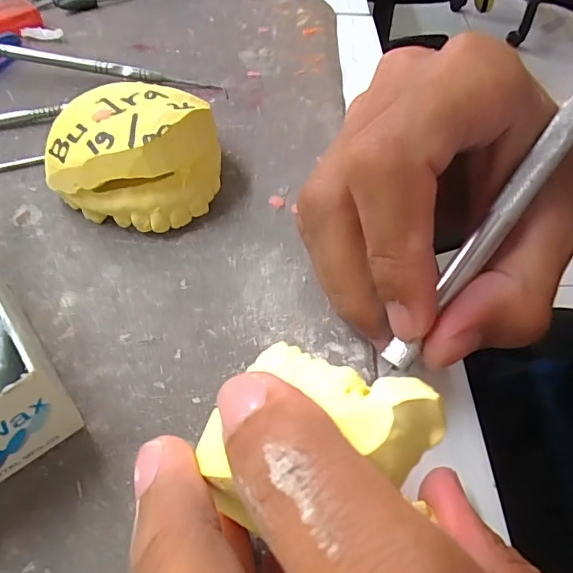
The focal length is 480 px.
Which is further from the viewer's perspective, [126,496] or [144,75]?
[144,75]

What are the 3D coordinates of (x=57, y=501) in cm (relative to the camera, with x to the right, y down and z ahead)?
(-5.9, 5.5, 12.4)

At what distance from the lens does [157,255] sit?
0.171m

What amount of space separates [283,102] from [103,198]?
107 millimetres

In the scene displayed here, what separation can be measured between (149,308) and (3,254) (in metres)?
0.058

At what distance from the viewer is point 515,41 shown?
5.622ft

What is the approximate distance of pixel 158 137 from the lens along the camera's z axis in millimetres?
158

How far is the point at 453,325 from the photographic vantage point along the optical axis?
116 mm

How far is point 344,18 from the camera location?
290 mm

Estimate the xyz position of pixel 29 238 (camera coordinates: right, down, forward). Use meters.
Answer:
(-0.092, -0.017, 0.173)

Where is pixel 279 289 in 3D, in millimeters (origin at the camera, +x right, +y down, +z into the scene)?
(-2, 1, 165)

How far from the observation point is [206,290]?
16.4 centimetres

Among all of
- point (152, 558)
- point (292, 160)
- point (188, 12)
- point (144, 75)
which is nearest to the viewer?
point (152, 558)

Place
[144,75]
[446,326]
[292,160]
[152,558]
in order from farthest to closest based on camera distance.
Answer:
[144,75]
[292,160]
[446,326]
[152,558]

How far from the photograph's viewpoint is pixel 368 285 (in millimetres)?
124

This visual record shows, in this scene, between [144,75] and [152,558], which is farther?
[144,75]

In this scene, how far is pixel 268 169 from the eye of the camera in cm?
20.2

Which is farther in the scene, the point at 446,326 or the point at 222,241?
the point at 222,241

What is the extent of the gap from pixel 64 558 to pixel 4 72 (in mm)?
215

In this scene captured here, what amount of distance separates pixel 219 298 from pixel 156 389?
3.7 centimetres

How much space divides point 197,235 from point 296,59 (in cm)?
13.2

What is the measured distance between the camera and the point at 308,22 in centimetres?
27.7

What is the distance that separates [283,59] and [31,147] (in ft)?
0.436
